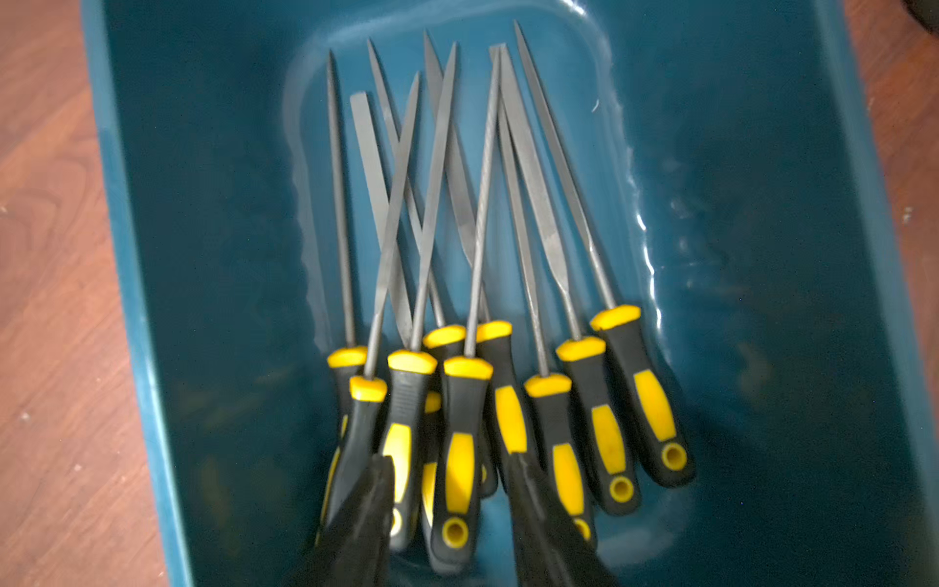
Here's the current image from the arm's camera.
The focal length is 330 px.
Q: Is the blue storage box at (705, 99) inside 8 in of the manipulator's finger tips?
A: Yes
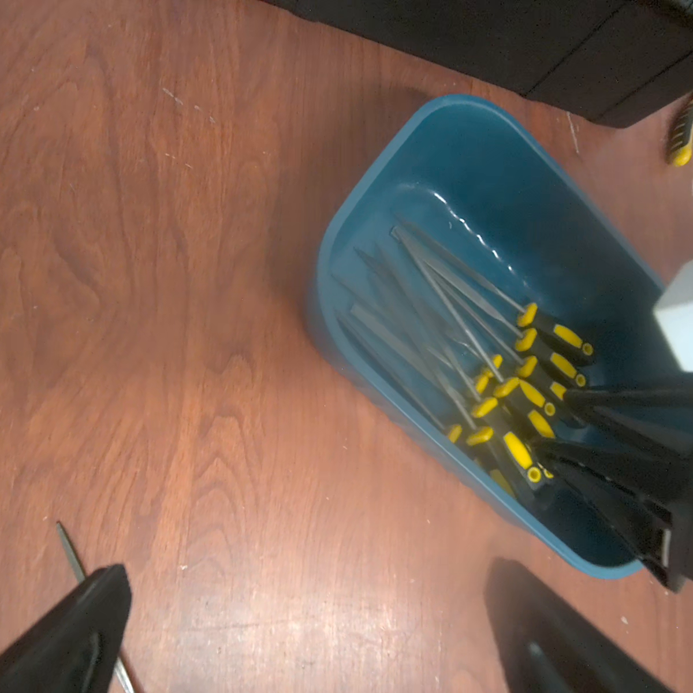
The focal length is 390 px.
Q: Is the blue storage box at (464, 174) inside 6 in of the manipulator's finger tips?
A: No
